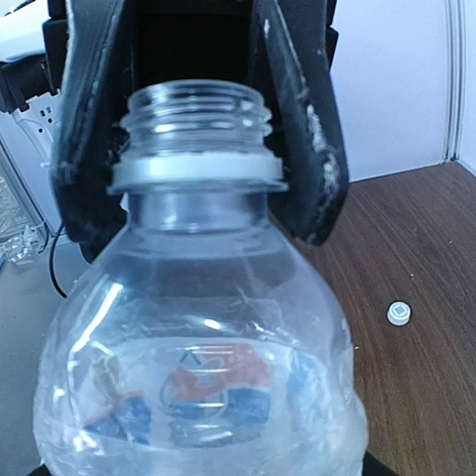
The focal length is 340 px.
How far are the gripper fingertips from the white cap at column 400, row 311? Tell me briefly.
Straight-line range from the fingertips to the white cap at column 400, row 311: 384 millimeters.
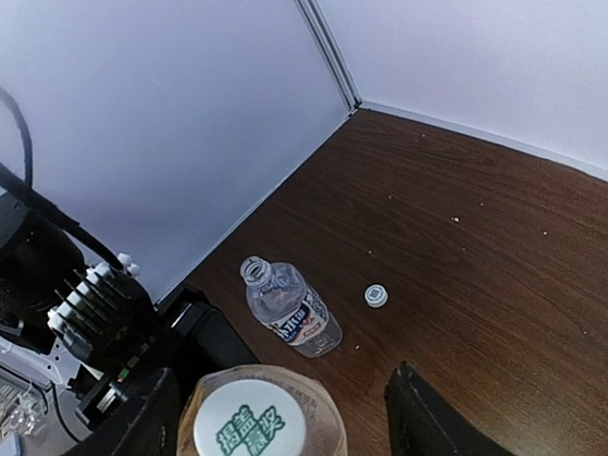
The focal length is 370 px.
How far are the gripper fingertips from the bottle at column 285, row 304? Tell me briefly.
Straight-line range from the fingertips to the bottle at column 285, row 304: 296 millimeters.
